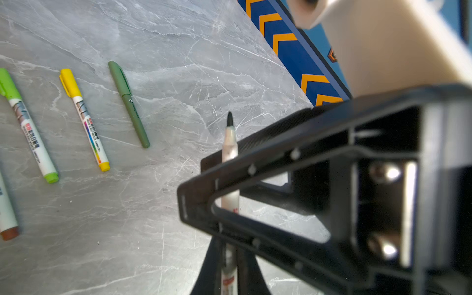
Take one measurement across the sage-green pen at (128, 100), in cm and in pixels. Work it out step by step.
True span ≈ 13.9 cm
Edges: (112, 61), (147, 147)
Span in the image = sqrt((147 - 112)^2 + (147 - 61)^2) = 93 px
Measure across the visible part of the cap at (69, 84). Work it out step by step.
True span ≈ 3.9 cm
Edges: (63, 69), (74, 96)
Span in the image = sqrt((74 - 63)^2 + (96 - 69)^2) = 29 px
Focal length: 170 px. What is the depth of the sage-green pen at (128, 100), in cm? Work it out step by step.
Depth = focal length * true span / span in the image = 170 * 13.9 / 93 = 25.4 cm
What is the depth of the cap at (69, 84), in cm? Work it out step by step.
Depth = focal length * true span / span in the image = 170 * 3.9 / 29 = 22.9 cm
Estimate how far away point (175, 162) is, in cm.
24.8
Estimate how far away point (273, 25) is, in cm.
56.1
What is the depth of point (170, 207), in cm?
22.3
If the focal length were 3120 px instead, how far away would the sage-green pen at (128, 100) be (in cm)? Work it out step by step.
Depth = focal length * true span / span in the image = 3120 * 13.9 / 93 = 466.3 cm
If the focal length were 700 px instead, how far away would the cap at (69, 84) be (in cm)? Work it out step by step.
Depth = focal length * true span / span in the image = 700 * 3.9 / 29 = 94.1 cm
